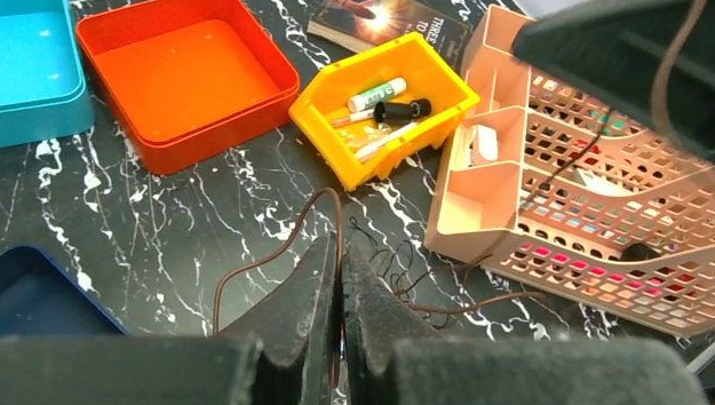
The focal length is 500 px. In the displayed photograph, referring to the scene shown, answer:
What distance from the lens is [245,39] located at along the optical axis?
0.61m

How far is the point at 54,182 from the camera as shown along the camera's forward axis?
0.48 m

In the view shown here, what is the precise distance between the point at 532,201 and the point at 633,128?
0.21 m

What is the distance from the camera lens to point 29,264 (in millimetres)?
418

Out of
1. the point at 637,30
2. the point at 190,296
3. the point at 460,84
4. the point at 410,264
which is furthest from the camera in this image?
the point at 460,84

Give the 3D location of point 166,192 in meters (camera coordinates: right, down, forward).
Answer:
(-0.197, -0.010, 0.504)

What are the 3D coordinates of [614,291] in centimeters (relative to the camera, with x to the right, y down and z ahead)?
(27.2, 9.3, 52.9)

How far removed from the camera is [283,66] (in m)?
0.56

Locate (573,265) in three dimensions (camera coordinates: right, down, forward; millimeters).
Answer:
(220, 64, 509)

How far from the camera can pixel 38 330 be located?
413 millimetres

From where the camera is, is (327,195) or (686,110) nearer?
(686,110)

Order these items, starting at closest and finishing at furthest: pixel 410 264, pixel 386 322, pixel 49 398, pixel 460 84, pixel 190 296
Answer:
pixel 49 398
pixel 386 322
pixel 190 296
pixel 410 264
pixel 460 84

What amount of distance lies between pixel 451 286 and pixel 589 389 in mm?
513

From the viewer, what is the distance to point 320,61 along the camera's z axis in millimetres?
642

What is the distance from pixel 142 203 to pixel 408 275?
0.28 m

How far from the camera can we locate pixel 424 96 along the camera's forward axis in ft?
2.03

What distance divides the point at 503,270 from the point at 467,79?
9.72 inches

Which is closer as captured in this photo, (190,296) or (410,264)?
(190,296)

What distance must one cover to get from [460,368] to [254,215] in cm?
49.6

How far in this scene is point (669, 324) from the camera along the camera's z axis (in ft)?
1.82

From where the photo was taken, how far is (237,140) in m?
0.54

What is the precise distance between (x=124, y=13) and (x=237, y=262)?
1.010ft

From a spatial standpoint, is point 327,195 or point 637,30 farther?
point 327,195
